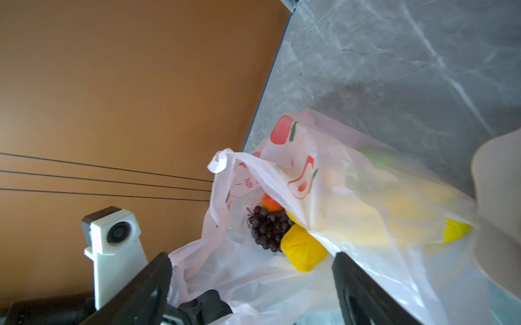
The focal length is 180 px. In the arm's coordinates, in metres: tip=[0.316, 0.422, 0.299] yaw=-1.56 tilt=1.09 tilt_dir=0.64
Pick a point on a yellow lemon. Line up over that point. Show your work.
Yellow lemon: at (302, 247)
Where the gripper would land: (398, 240)
Offset right in the image: about -0.124 m
Offset up in the image: about -0.016 m
Image right, in the arm's axes = (cos(yaw), sin(yaw)) = (cos(-1.56), sin(-1.56)) = (0.011, -1.000)
Image up, in the arm's axes = (-sin(yaw), cos(yaw)) = (1.000, 0.011)
Move = offset right * image right + offset up * image up = -0.124 * (0.011, -1.000) + (-0.016) * (1.000, 0.011) = (-0.017, 0.124) m
New position = tip + move = (0.316, 0.422) + (-0.017, 0.124) = (0.299, 0.546) m
Distance to move = sqrt((-0.017)^2 + 0.124^2) = 0.125 m
Lined up before the move (within 0.02 m)? 0.125 >= 0.02, so no
